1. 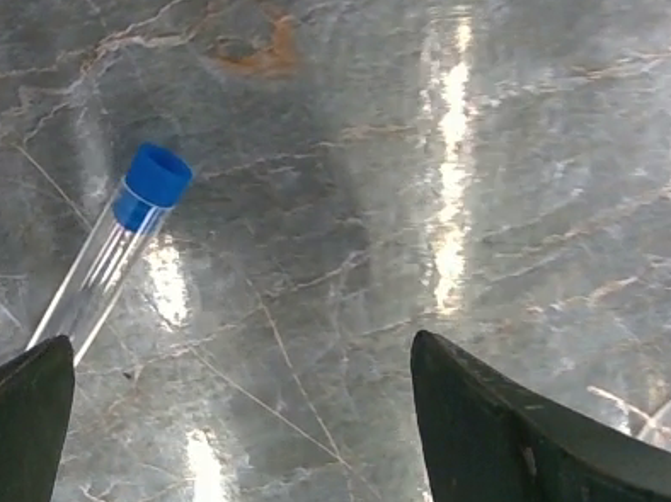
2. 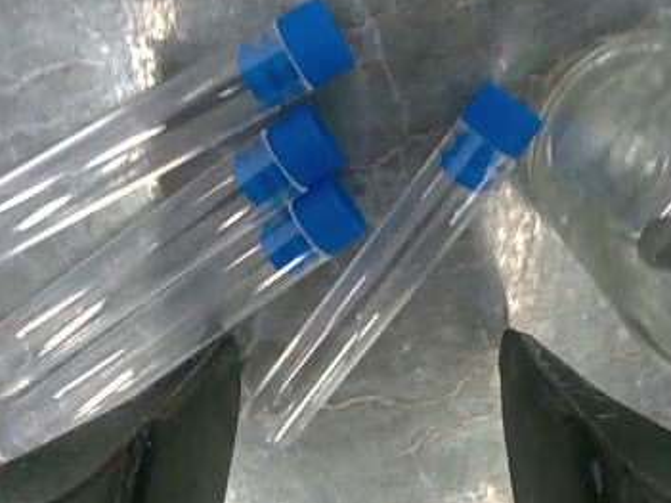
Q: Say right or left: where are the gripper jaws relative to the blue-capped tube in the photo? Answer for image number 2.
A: left
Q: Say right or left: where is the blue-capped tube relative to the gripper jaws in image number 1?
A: left
